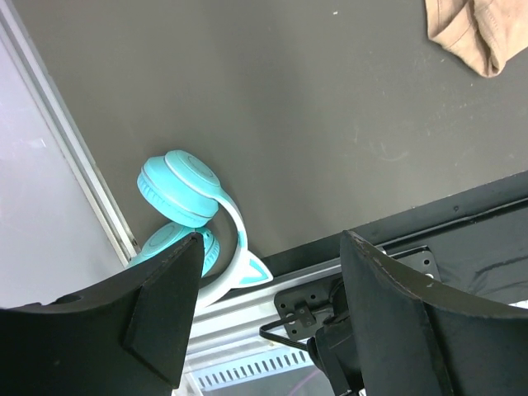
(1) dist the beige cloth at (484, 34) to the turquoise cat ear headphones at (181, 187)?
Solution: ~12.7 in.
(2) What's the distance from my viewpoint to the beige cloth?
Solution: ~11.9 in.
